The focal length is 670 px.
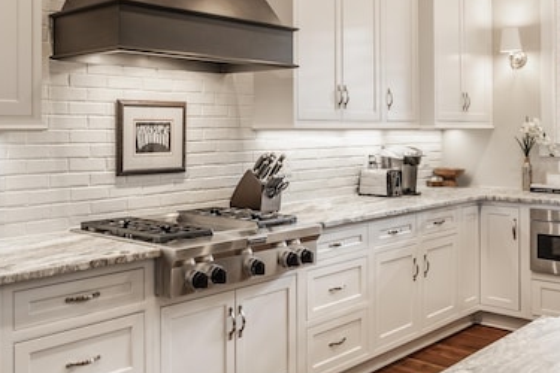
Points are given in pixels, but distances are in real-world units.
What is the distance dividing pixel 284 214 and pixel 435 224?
1183 millimetres

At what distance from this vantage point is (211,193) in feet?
11.8

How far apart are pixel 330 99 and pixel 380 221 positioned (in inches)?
29.5

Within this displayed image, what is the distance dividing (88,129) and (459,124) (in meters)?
2.88

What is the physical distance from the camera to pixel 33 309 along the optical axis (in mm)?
2174

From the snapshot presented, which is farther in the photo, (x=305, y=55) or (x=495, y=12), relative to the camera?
(x=495, y=12)

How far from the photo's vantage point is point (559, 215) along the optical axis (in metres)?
4.49

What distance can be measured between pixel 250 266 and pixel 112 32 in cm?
112

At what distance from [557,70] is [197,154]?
9.62ft

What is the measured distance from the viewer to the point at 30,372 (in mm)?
2191

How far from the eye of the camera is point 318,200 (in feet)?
13.9

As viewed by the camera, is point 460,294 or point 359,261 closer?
point 359,261

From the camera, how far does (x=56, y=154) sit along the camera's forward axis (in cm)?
286

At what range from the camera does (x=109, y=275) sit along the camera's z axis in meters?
2.40

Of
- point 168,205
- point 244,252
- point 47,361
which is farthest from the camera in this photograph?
point 168,205

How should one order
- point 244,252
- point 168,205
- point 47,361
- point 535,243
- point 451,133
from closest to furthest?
point 47,361 → point 244,252 → point 168,205 → point 535,243 → point 451,133

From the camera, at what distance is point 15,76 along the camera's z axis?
7.71 ft

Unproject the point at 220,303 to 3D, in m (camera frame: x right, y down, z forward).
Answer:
(-0.26, 0.49, 2.85)

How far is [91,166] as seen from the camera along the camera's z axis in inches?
118

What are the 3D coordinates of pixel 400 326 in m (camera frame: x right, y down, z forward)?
(0.70, 0.81, 4.05)

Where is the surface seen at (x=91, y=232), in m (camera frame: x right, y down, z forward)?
(-0.81, 0.20, 2.85)

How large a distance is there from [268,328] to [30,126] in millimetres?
1421

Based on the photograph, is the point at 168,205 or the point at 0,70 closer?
the point at 0,70
